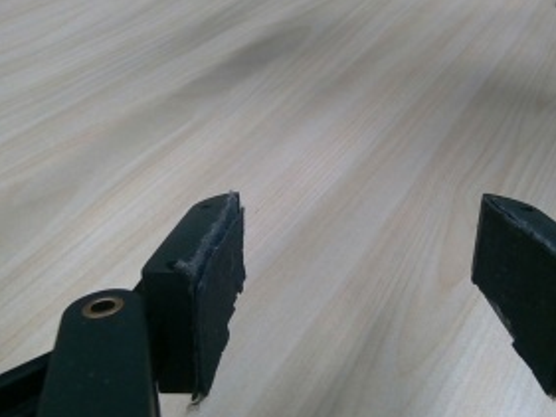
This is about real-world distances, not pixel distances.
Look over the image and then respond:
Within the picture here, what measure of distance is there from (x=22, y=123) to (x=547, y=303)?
0.26 m

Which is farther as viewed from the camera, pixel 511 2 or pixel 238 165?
pixel 511 2

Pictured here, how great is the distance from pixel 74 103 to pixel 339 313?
190 millimetres

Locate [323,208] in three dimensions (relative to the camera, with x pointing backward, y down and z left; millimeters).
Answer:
(-204, 0, -22)

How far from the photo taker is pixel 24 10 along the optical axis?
31.5 cm

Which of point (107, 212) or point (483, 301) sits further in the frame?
point (107, 212)

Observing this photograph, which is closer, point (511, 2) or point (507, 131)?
point (507, 131)

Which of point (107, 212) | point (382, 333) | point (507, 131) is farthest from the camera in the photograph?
point (507, 131)

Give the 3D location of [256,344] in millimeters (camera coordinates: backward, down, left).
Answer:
(-163, 51, 8)

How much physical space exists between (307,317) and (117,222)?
0.314 feet

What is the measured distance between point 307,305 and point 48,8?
0.953 ft

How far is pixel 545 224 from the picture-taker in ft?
0.26

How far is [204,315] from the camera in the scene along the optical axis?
0.07 metres

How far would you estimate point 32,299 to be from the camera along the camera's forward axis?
0.18m

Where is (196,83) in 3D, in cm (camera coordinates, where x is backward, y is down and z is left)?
(-26.4, -7.6, 4.9)

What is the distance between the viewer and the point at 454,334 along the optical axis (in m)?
0.16

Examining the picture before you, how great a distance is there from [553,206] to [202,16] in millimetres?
263

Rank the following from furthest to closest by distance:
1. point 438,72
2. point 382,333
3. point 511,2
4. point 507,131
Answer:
point 511,2, point 438,72, point 507,131, point 382,333

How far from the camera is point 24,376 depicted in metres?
0.07

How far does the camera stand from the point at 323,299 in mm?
174

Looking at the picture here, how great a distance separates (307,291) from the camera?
0.580 ft

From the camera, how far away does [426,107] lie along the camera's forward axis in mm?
252

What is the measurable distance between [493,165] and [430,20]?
15.7 cm
